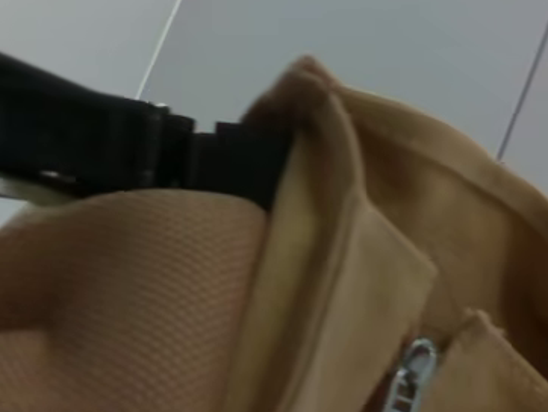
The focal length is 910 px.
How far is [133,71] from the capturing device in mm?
903

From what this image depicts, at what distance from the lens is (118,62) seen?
89.1cm

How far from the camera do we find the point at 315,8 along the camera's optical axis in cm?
81.0

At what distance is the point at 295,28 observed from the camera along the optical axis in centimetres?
81.7

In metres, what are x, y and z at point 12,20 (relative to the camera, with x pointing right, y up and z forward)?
(-0.233, 0.166, 0.810)

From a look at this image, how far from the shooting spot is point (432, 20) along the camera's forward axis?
729 mm

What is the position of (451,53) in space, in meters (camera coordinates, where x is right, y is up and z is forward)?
(0.136, 0.117, 0.709)

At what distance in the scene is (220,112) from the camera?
0.84 m

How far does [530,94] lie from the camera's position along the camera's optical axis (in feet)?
2.18

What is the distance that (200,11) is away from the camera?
0.90m

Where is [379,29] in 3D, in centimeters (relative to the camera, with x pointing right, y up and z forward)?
(8.6, 14.5, 75.7)

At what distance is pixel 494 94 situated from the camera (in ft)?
2.23
